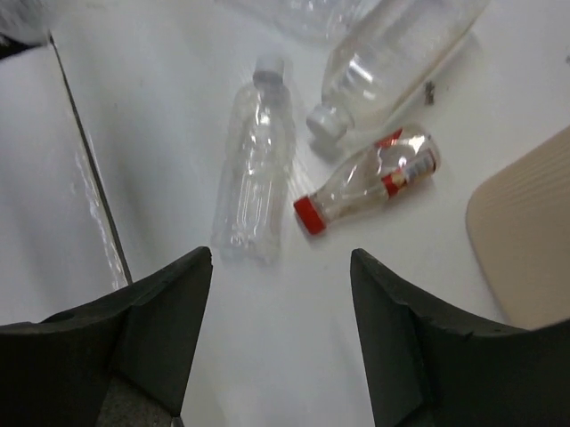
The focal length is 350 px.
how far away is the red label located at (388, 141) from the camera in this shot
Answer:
34.5 cm.
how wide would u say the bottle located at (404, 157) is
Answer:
5.7 cm.
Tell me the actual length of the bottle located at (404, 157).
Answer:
14.9 cm.
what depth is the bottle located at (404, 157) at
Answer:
33.6 cm.
